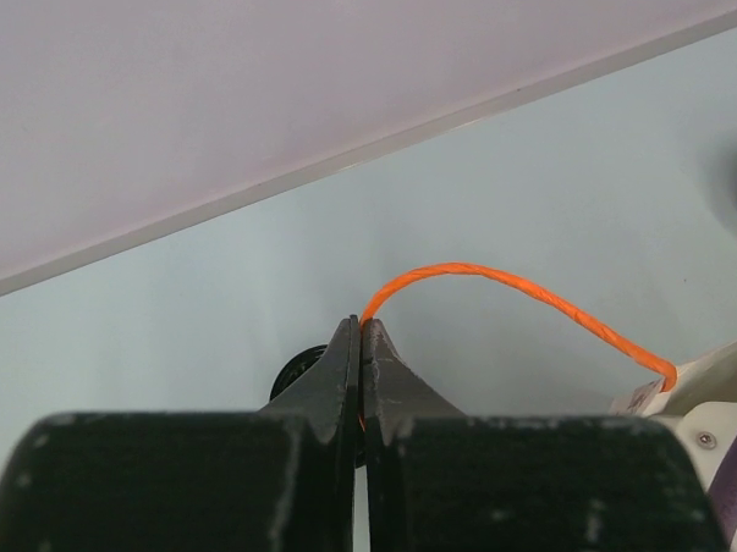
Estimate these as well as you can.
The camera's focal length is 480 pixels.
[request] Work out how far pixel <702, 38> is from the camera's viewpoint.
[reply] about 516 mm
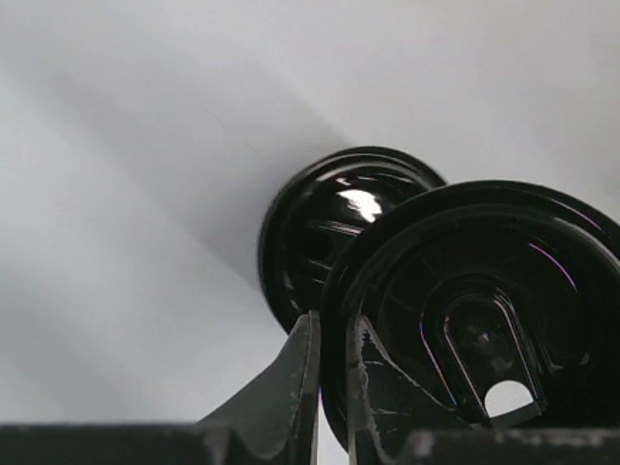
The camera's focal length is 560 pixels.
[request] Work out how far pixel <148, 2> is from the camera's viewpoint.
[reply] about 295 mm
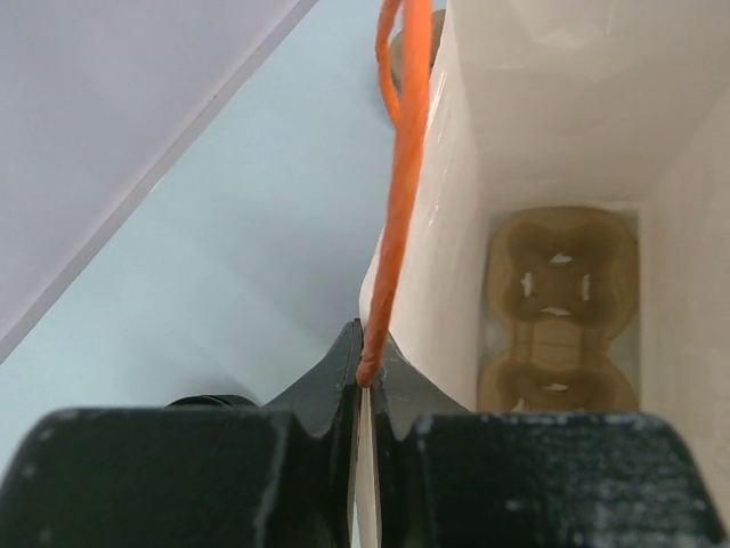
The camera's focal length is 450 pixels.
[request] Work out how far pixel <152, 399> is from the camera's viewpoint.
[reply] about 475 mm
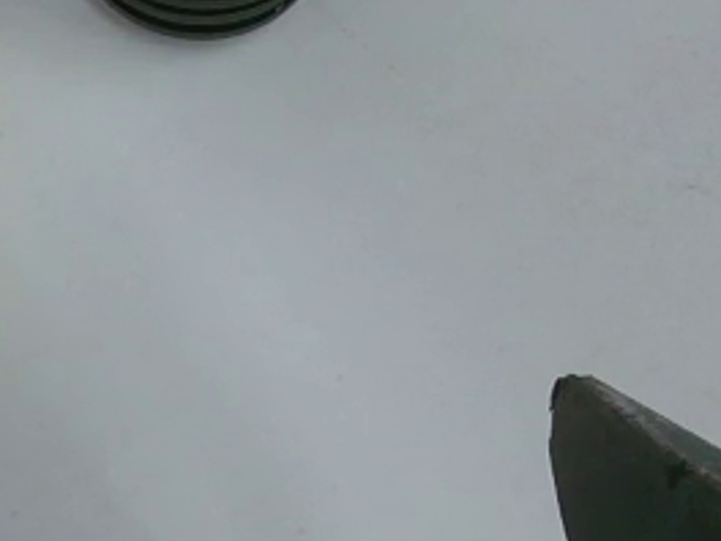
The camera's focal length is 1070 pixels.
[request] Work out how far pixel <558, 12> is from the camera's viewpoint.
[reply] about 385 mm
